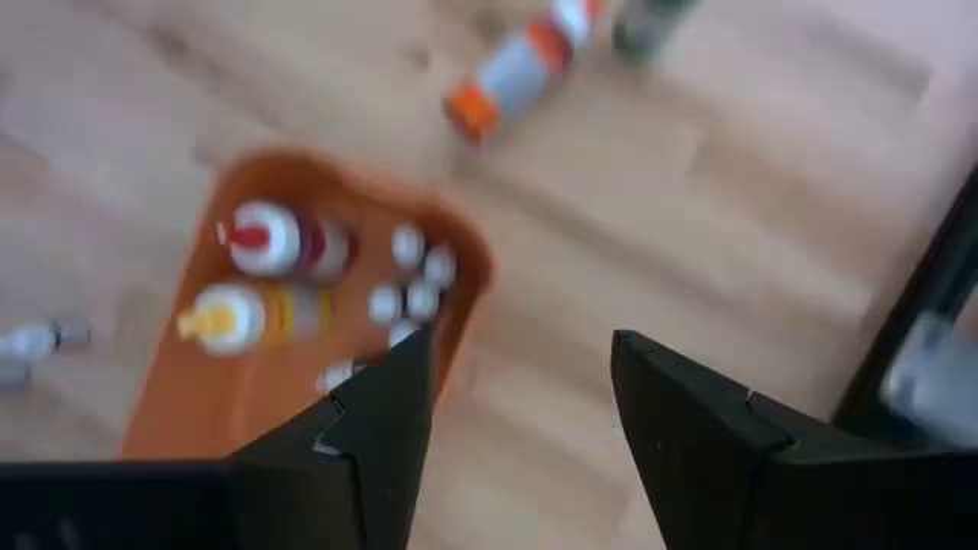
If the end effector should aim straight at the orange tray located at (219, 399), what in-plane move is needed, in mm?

Left: 174 millimetres and down: 122 millimetres

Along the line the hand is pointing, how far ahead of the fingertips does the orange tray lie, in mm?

158 millimetres

